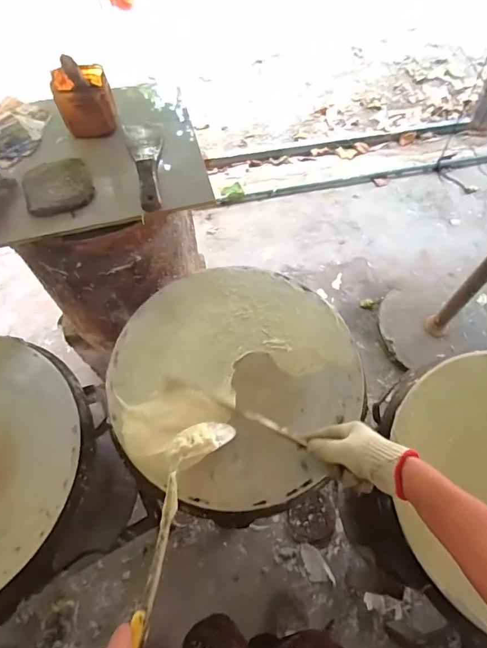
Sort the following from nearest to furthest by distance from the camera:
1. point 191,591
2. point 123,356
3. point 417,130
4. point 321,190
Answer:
point 123,356
point 191,591
point 321,190
point 417,130

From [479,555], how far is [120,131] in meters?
0.85

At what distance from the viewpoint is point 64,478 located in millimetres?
590

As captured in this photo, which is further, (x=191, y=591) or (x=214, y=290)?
(x=191, y=591)

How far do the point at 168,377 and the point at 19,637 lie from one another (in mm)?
1030

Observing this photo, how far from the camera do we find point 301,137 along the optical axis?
2303mm

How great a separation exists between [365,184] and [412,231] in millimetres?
335

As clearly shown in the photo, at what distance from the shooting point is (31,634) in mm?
1148

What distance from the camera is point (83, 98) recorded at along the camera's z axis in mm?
705

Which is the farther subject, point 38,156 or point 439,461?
point 38,156

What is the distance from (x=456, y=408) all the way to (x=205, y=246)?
4.510 feet

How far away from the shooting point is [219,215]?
1.89 metres

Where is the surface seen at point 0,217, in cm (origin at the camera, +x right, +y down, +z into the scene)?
(-40.4, -17.7, 69.6)

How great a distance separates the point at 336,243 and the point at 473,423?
4.297 feet

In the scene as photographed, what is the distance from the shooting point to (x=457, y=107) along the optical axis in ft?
7.44

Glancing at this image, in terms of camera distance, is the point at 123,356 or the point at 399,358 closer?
the point at 123,356

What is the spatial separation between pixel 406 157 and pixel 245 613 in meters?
2.05

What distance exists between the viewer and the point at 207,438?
0.51m

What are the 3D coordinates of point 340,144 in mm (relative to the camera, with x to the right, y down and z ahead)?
(515, -953, 2177)

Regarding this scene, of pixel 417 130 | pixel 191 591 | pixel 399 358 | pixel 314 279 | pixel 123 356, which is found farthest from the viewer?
pixel 417 130

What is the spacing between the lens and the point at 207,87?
7.914ft

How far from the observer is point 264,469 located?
1.943ft

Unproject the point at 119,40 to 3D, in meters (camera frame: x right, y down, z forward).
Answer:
(-0.706, -1.617, 2.346)
